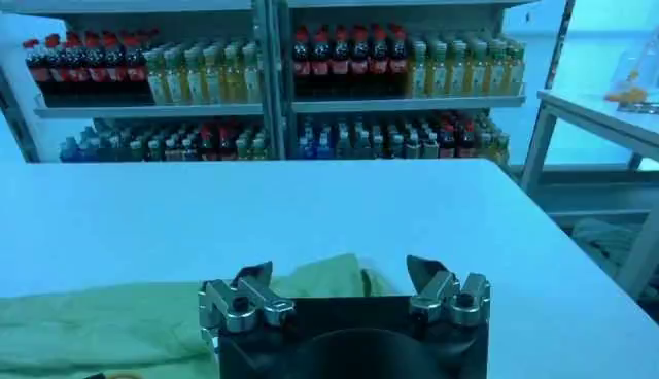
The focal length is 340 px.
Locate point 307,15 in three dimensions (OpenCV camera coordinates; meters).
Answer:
(-0.104, -0.710, 1.338)

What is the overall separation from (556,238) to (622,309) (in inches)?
4.89

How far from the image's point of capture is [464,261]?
1.330ft

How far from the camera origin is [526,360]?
0.29 m

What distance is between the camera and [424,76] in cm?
119.7

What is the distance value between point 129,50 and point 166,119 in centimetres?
31.6

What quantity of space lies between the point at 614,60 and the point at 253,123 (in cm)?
186.5

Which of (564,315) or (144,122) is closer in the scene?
(564,315)

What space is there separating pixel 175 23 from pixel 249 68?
466mm

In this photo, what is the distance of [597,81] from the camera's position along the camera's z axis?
1800mm

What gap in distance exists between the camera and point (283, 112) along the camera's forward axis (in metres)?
1.19

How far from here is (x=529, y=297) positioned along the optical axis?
353 millimetres

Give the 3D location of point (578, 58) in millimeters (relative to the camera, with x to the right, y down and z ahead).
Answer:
(1256, -708, 1733)

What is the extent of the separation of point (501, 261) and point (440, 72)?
93.6 cm

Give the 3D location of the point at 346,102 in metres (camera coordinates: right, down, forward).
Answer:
(0.045, -0.327, 1.194)

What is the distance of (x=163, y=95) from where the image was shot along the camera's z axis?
4.014 feet

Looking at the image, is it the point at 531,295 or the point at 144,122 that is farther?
the point at 144,122

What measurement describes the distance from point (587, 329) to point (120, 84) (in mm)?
1461

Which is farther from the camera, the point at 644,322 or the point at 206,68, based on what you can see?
the point at 206,68

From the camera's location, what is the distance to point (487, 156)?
4.360ft

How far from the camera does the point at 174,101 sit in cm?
122.1
